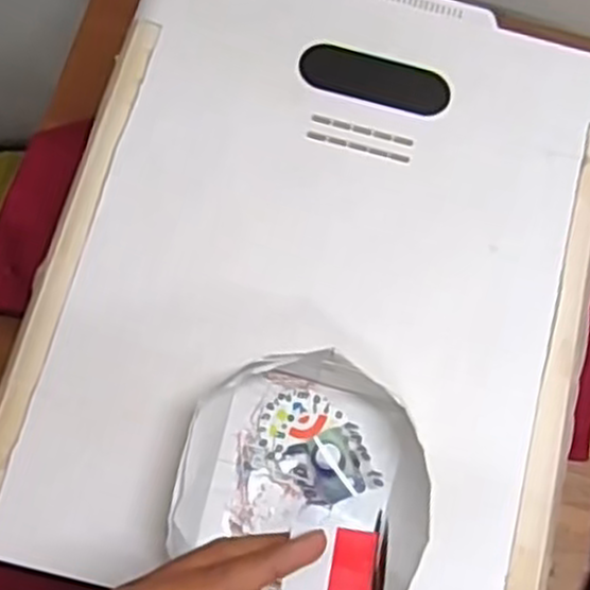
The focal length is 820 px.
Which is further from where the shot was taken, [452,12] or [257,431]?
[452,12]

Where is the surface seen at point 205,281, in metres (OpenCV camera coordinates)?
(-0.067, -0.010, 0.618)

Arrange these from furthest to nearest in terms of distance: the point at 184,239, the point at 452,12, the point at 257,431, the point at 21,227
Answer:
the point at 21,227 > the point at 452,12 > the point at 184,239 > the point at 257,431

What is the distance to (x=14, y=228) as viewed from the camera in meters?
0.781

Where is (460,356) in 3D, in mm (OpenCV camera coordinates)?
(124, 46, 610)

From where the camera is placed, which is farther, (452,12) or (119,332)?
(452,12)

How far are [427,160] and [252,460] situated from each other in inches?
10.73

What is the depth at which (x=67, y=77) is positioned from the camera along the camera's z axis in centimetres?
85.8

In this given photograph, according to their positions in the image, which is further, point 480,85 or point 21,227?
point 21,227

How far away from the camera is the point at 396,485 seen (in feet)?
1.810

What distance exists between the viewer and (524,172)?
65.0 cm

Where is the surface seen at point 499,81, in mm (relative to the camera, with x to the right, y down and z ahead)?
(167, -174, 674)

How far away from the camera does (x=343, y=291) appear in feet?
2.050

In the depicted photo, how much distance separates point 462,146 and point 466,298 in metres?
0.124

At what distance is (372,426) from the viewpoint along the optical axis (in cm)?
57.2

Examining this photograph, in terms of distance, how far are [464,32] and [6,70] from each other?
1465 mm

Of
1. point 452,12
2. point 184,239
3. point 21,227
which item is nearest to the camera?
point 184,239

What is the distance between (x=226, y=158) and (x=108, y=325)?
160 mm

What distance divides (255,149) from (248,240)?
7.5 centimetres

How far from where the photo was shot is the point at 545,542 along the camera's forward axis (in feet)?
1.837

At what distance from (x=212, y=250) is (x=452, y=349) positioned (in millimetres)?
196

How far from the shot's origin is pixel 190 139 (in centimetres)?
64.6

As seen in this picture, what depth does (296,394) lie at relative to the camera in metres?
0.573
